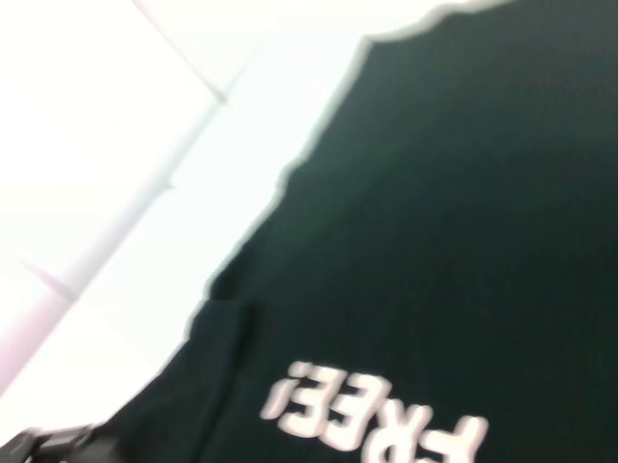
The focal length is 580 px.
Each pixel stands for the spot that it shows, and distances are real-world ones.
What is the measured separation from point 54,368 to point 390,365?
53.0cm

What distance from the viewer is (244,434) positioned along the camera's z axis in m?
0.46

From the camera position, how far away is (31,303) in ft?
2.84

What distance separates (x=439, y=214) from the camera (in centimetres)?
50.4

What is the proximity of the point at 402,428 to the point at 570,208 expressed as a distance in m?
0.20

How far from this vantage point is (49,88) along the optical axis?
845 millimetres

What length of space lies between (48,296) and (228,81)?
45.3 centimetres

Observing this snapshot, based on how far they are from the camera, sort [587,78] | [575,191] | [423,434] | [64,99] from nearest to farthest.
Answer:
1. [423,434]
2. [575,191]
3. [587,78]
4. [64,99]

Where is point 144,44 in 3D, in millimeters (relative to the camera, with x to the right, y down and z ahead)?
(-265, -294, 919)

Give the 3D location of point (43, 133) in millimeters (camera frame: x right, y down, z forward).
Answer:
(-389, -143, 849)

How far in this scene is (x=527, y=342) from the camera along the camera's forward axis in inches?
14.27

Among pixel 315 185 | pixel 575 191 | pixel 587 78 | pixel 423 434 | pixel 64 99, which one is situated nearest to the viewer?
pixel 423 434

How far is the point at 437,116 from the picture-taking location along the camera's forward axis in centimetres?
62.2

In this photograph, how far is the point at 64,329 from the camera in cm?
84.9

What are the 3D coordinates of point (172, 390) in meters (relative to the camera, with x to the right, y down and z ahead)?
(-0.133, 0.147, 0.549)

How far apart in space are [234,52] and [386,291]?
675 mm

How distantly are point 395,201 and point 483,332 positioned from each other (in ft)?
0.66

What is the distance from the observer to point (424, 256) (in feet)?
1.57

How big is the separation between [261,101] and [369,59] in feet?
0.82

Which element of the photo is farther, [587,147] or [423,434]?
[587,147]

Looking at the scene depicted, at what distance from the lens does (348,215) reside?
59.3cm

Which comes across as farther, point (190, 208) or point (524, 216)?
point (190, 208)

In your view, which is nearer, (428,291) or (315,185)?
(428,291)
